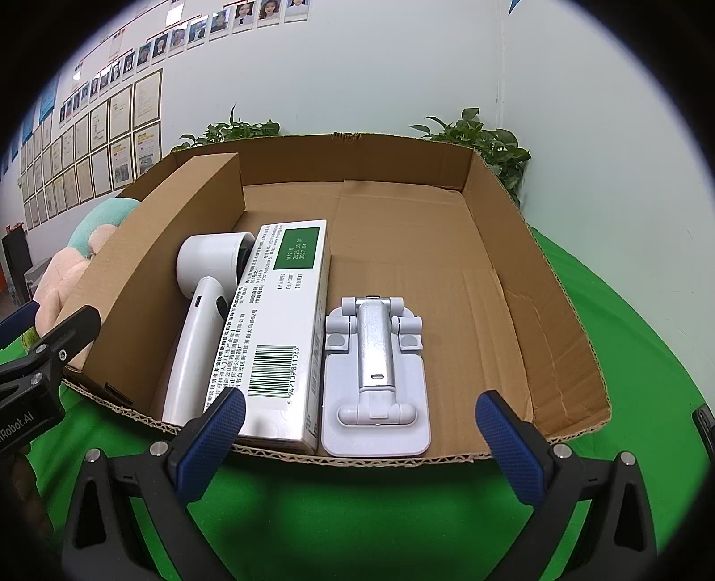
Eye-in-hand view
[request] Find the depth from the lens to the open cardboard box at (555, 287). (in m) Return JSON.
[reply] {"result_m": 0.15}
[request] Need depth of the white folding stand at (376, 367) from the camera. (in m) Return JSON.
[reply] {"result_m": 0.15}
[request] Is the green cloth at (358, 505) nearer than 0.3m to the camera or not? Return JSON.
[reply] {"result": true}
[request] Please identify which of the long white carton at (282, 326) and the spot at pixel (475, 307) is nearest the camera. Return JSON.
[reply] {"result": "long white carton at (282, 326)"}
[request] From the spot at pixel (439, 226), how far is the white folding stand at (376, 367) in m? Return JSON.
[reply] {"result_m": 0.19}
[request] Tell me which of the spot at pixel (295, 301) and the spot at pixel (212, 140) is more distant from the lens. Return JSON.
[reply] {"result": "spot at pixel (212, 140)"}
